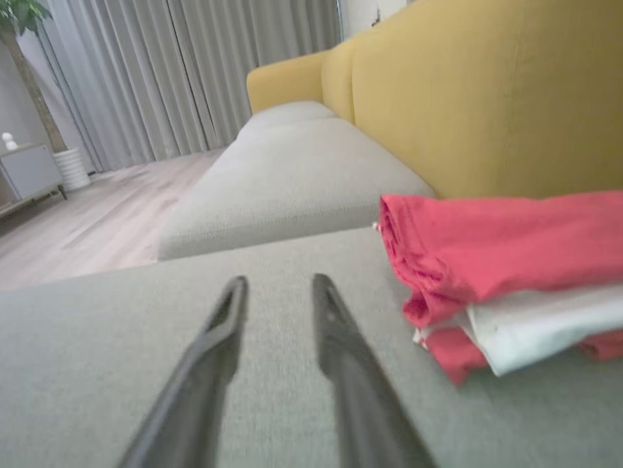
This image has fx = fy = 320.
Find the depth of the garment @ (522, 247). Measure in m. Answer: 0.210
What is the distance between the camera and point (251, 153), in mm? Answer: 997
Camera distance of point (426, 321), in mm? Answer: 195
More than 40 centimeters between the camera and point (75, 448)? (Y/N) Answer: N
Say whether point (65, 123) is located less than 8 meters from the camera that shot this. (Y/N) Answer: Y
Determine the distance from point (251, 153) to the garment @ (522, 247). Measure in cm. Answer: 88.7
